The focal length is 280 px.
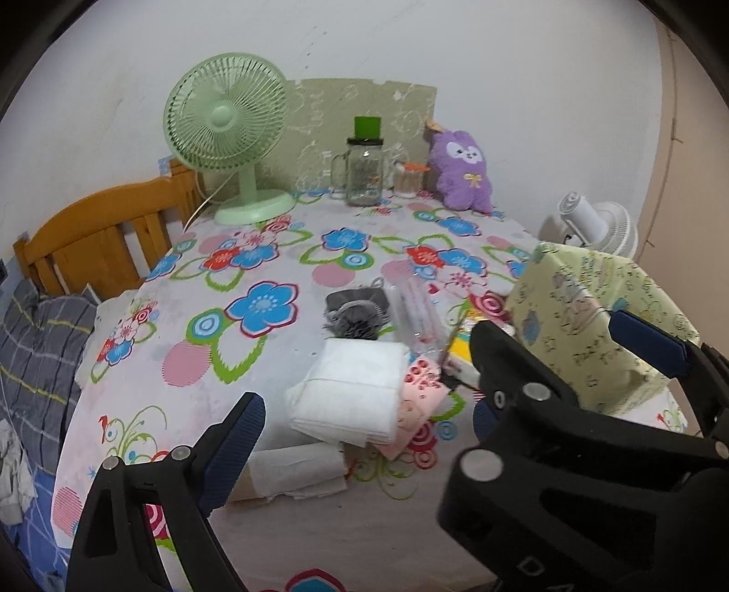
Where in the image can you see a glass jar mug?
(362, 169)

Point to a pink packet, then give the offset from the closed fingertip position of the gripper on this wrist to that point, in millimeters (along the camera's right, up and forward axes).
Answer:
[417,405], offset (37, -29, 66)

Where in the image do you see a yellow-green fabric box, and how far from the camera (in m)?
(588, 319), 0.159 m

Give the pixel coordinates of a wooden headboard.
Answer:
(100,237)

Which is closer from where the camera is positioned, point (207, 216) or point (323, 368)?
point (323, 368)

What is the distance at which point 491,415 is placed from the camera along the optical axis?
77 millimetres

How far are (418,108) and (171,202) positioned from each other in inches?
24.75

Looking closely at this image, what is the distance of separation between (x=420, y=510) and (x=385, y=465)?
0.041 meters

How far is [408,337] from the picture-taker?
0.832 feet

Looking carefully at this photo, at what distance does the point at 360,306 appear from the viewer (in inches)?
9.28

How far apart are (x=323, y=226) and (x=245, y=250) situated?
0.451ft

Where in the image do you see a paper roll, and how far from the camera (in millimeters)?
[292,474], 149 millimeters

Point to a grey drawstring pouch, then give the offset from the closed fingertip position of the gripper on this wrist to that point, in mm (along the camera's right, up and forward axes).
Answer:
[356, 312], offset (-9, 40, 103)

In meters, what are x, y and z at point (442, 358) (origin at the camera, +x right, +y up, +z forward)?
(0.066, -0.035, 0.240)

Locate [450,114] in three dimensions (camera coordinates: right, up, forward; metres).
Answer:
(0.201, 0.498, 0.529)

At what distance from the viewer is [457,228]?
0.469m

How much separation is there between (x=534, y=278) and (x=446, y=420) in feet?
0.494

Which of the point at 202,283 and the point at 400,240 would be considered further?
the point at 400,240

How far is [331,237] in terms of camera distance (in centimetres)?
41.5

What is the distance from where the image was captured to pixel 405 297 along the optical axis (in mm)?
288

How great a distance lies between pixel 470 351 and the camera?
0.102 meters

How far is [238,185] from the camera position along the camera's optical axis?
1.848 feet

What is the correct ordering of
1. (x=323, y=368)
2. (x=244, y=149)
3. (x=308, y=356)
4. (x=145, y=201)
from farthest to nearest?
1. (x=145, y=201)
2. (x=244, y=149)
3. (x=308, y=356)
4. (x=323, y=368)
